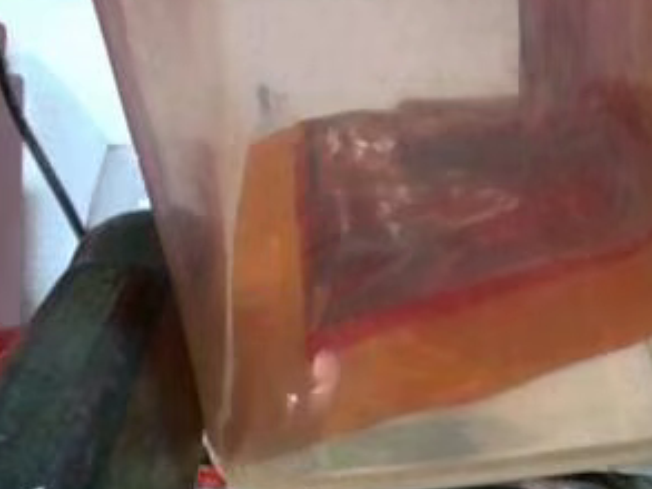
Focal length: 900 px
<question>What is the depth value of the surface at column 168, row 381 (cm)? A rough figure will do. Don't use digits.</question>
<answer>Eight centimetres</answer>
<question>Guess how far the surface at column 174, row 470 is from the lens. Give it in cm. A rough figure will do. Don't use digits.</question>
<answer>Eight centimetres</answer>
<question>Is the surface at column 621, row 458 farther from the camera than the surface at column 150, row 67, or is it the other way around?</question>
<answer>The surface at column 621, row 458</answer>
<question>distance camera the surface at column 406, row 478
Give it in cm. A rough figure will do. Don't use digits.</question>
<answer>Nine centimetres</answer>
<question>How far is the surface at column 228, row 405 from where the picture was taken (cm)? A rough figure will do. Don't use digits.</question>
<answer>Eight centimetres</answer>
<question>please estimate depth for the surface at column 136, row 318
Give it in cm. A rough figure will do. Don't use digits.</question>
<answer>Seven centimetres</answer>
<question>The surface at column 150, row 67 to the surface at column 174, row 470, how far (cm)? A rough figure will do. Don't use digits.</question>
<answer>Four centimetres</answer>
